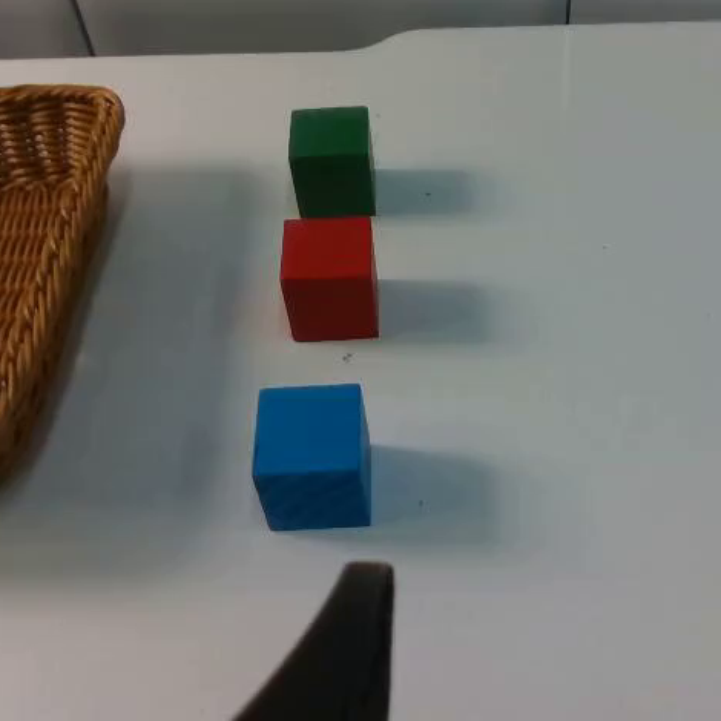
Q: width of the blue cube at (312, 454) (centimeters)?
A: 5.0 centimeters
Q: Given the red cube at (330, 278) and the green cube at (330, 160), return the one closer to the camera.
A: the red cube
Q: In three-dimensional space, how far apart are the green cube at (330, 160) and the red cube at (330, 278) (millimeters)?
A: 109 millimeters
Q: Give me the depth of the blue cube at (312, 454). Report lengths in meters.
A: 0.416 meters
